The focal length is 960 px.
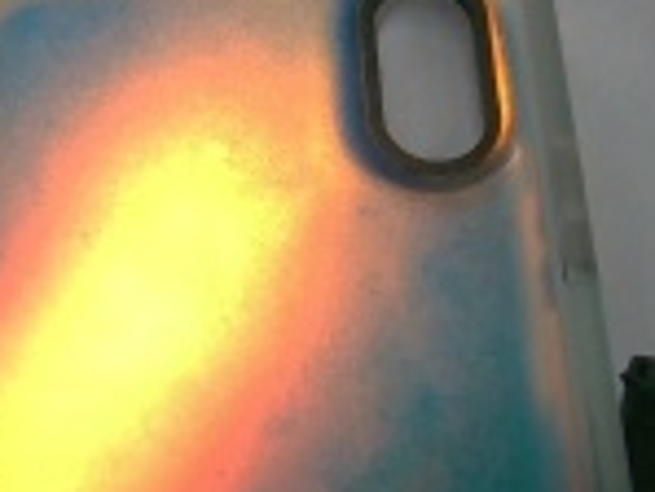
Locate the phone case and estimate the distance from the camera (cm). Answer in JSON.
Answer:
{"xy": [265, 441], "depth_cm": 8.9}

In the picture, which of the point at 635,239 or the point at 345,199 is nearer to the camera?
the point at 345,199

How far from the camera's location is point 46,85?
0.100 meters

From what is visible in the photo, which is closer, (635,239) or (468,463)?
(468,463)

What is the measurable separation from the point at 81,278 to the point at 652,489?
56 mm

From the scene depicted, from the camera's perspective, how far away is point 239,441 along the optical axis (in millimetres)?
89

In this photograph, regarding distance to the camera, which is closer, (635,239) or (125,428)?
(125,428)

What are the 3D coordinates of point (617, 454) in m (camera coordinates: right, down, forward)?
(0.026, 0.019, 0.091)

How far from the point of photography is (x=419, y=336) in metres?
0.095

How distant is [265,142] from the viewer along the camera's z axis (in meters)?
0.102

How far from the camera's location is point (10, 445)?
8.5 cm

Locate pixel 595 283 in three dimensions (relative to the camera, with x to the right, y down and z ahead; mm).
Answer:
(26, 4, 101)

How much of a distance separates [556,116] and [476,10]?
14 mm

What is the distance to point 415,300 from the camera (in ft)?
0.316

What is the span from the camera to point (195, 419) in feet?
0.293

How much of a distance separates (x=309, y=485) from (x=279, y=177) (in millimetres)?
32

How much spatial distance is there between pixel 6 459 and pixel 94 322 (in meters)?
0.016

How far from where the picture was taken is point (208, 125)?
10.2 cm
